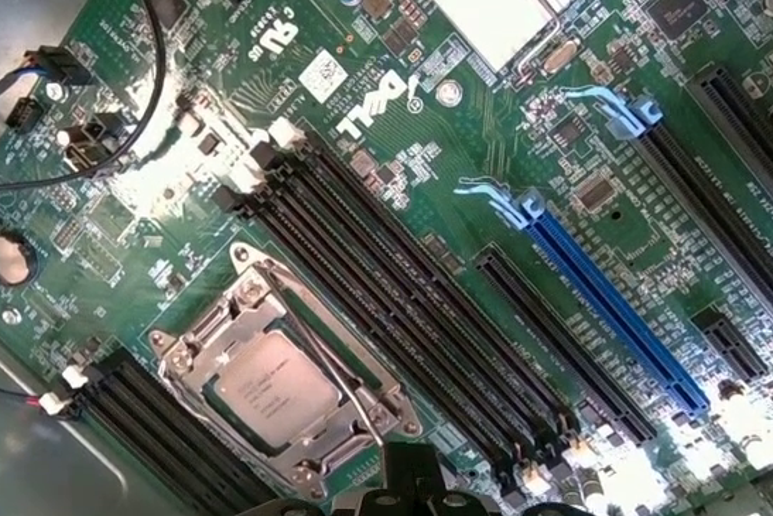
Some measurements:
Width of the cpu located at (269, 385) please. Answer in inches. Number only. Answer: 1.6
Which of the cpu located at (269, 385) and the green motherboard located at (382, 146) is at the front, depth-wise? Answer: green motherboard
